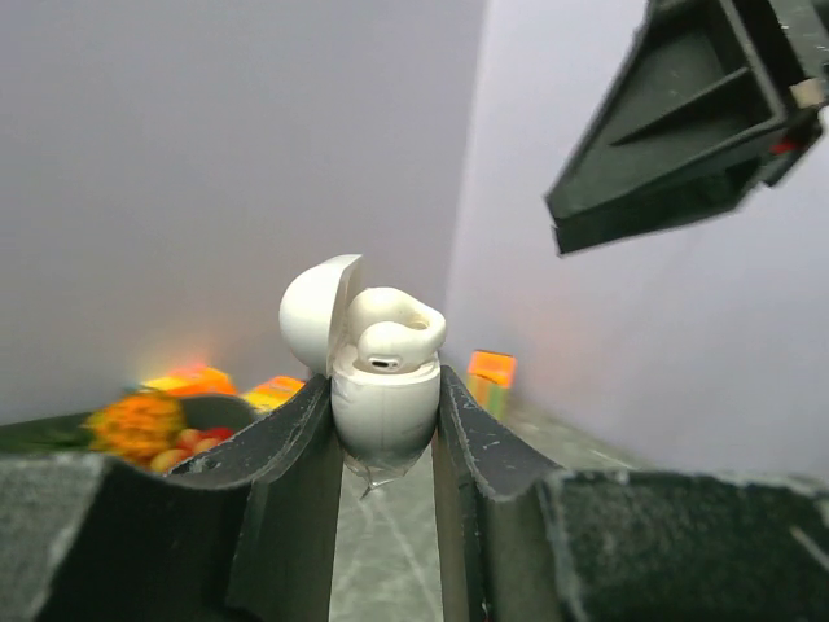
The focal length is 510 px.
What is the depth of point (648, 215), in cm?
22.7
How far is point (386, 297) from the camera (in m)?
0.122
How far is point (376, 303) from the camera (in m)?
0.120
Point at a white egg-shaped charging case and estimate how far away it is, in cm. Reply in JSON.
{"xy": [372, 340], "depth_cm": 11.0}
